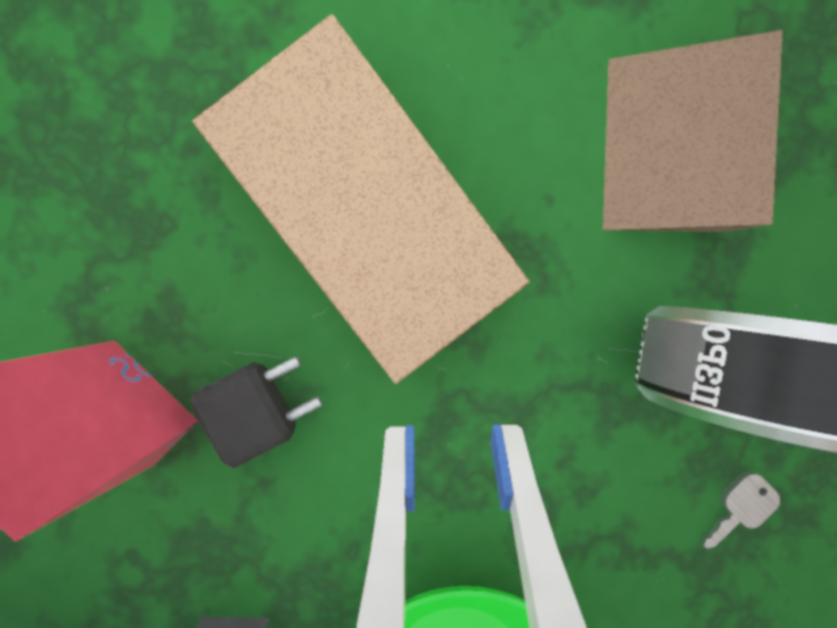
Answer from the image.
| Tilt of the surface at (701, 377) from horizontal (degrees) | 64 |
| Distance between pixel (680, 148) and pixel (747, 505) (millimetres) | 160 |
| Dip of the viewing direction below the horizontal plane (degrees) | 86 |
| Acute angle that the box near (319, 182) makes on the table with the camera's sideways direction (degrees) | 53 |
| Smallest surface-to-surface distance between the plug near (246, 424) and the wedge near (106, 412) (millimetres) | 8 |
